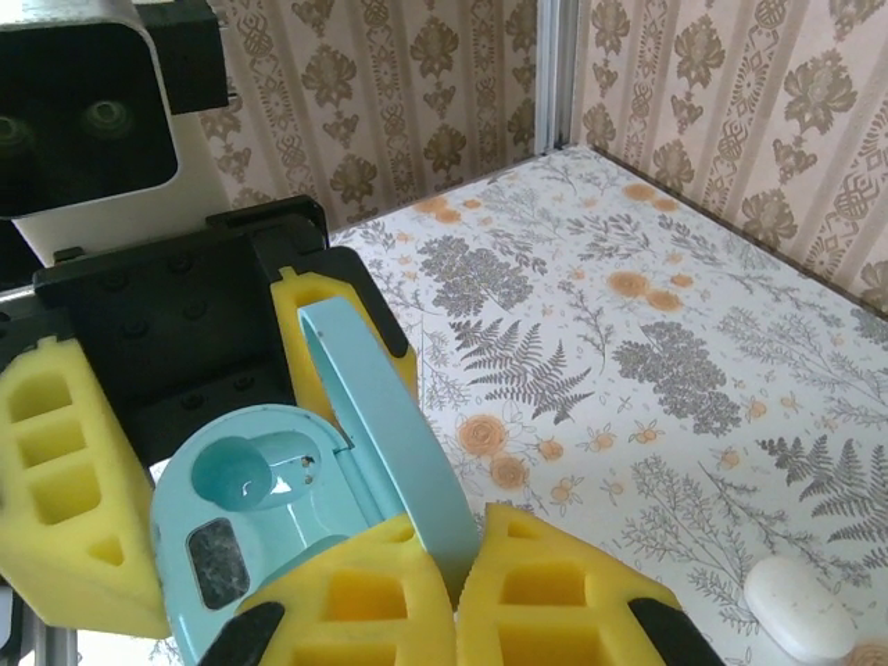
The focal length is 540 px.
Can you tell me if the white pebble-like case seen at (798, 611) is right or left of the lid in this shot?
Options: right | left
right
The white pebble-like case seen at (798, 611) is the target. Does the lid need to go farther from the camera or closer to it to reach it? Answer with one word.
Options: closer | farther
farther
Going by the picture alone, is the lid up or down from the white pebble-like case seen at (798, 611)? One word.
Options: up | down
up
